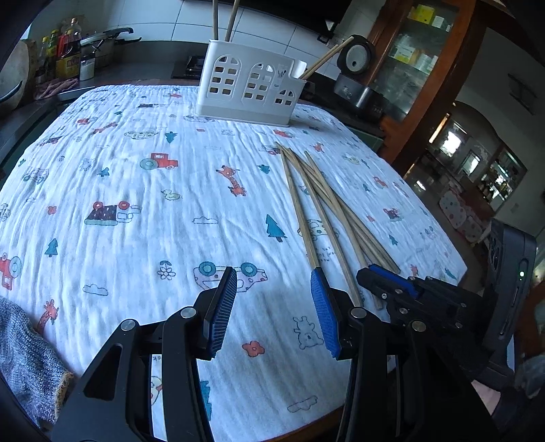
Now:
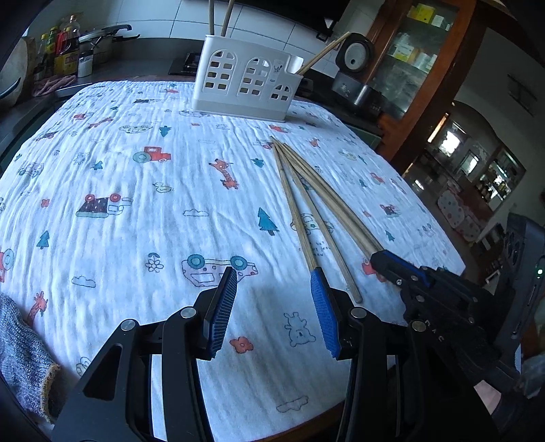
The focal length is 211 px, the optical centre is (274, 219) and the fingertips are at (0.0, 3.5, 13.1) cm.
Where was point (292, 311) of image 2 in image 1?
[301, 316]
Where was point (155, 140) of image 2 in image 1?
[161, 146]
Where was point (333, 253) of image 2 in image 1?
[338, 258]
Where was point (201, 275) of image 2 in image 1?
[213, 282]
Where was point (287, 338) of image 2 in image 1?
[297, 341]
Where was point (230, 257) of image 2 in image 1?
[240, 264]
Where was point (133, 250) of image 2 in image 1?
[144, 258]
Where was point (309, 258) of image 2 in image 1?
[314, 262]
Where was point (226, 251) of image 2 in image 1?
[236, 258]
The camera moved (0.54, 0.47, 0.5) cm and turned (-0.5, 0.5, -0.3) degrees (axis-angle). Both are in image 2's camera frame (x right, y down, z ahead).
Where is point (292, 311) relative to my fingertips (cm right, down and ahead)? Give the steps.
Same point in image 1: (301, 316)
Lens distortion: small
Without the rotation = (301, 316) rotated by (0.5, -0.5, 0.3) degrees = (299, 314)
Disparity in x = 299 - 292 = 7 px, too small to triangulate
Depth ≈ 14.3 cm
Right of the camera ≈ 1.3 cm
Down from the camera ≈ 6.7 cm
From the fingertips = (right, down, depth) - fingertips = (1.3, 6.7, 14.3) - (0.0, 3.5, 13.1) = (1.3, 3.2, 1.2) cm
Would the fingertips close on that exact spot? no
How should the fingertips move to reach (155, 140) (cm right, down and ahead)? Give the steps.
Same point in image 1: (161, 146)
Lens distortion: too large to triangulate
Depth ≈ 22.1 cm
Right of the camera ≈ -15.1 cm
Down from the camera ≈ -10.0 cm
From the fingertips = (right, down, depth) - fingertips = (-15.1, -10.0, 22.1) - (0.0, 3.5, 13.1) = (-15.1, -13.5, 9.0) cm
Would the fingertips close on that exact spot? no
